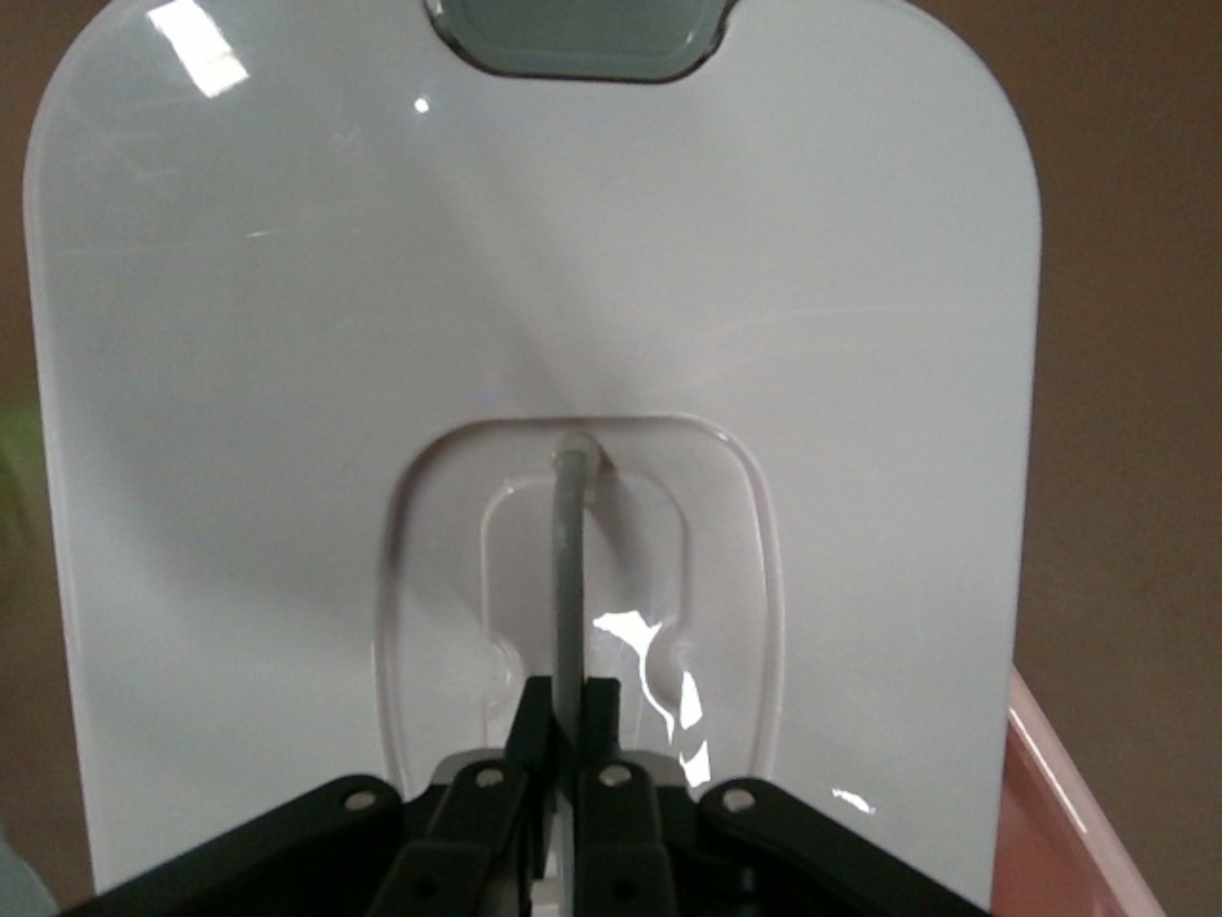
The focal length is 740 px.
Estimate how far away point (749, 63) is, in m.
0.17
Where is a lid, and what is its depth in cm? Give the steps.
Location: (289, 344)
Endpoints: (46, 437), (1025, 454)
Size in pixels = √((1025 − 46)² + (454 − 437)²) = 979 px
Actual size ≈ 22.9 cm
Depth = focal length × actual size / size in pixels = 740 × 22.9 / 979 = 17.3 cm
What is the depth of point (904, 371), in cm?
18.4
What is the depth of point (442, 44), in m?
0.16
